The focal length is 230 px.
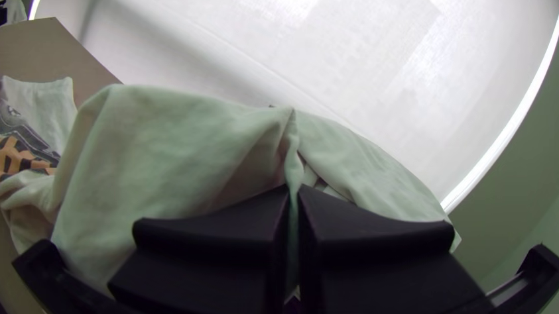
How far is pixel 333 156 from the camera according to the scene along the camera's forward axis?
251 millimetres

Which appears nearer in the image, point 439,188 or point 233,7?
point 233,7

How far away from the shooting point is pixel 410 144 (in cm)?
52.6

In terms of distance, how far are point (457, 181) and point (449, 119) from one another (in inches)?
9.47

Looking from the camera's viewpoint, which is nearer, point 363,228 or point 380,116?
point 363,228

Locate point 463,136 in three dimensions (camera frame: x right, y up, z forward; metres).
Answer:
(0.527, 0.043, 0.498)

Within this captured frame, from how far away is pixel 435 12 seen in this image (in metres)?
0.351

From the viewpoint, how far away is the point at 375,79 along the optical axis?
46.0 cm

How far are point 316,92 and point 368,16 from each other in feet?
0.689

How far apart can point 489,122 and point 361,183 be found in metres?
0.609

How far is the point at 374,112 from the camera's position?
1.635ft

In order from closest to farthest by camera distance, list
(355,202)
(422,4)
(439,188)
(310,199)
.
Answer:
(310,199) → (355,202) → (422,4) → (439,188)

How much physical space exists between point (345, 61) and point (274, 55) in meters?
0.155

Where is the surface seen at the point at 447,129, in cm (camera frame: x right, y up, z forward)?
(45.8, 6.2, 49.5)

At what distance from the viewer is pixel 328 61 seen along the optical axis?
45.4 cm

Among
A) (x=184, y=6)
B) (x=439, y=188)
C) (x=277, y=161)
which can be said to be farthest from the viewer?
(x=439, y=188)

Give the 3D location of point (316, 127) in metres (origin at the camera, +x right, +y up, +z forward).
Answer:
(0.047, 0.037, 0.285)

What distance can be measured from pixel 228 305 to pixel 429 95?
0.595m

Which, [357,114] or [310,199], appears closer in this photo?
[310,199]

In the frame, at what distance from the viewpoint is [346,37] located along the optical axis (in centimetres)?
42.3

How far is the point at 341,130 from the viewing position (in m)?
0.306

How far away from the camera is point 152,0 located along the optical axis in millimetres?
406

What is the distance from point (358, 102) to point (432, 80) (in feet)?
0.671
